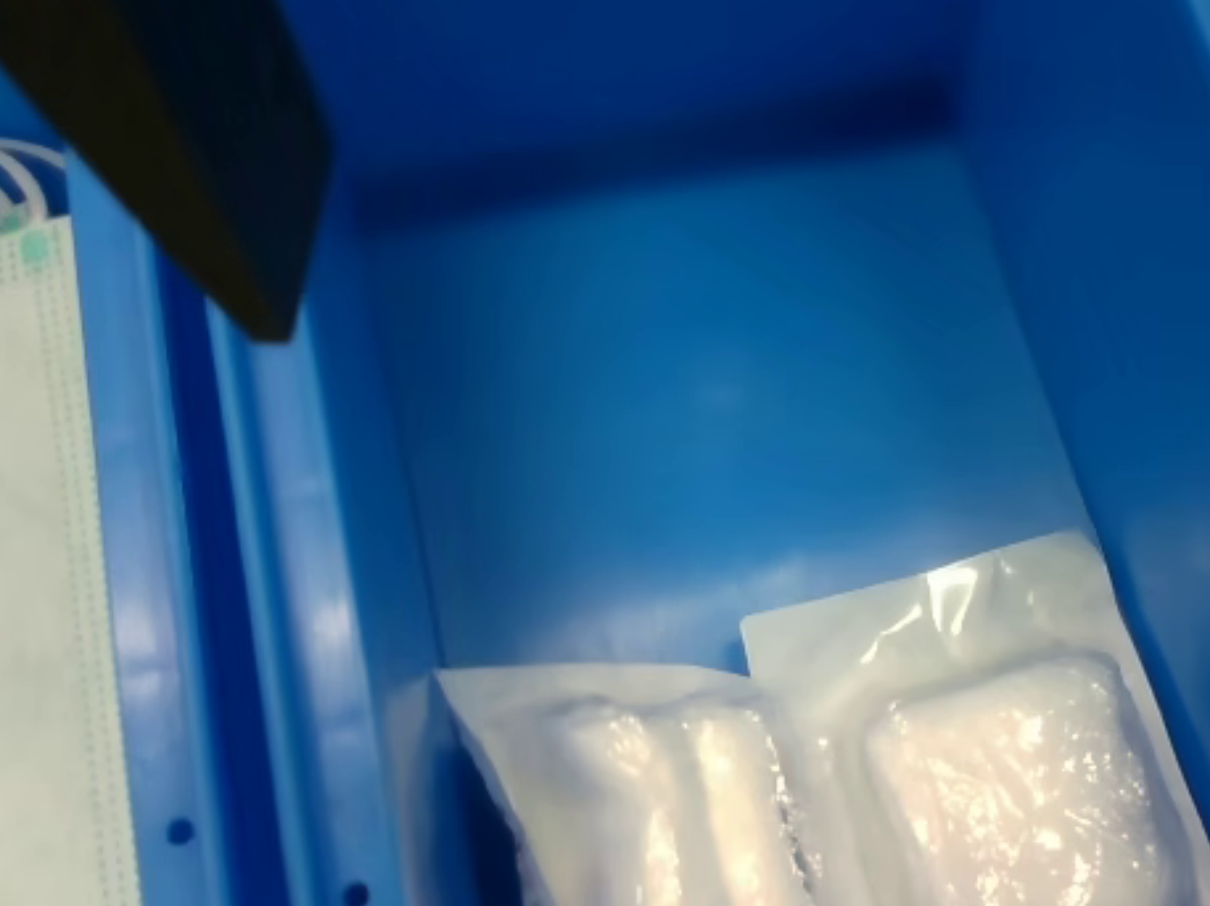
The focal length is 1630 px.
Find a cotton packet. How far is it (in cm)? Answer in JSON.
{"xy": [976, 703], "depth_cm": 28.2}
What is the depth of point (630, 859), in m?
0.248
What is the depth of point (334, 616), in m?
0.189
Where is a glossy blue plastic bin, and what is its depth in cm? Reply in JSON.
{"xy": [854, 196], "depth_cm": 36.0}
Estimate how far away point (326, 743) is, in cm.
18.4
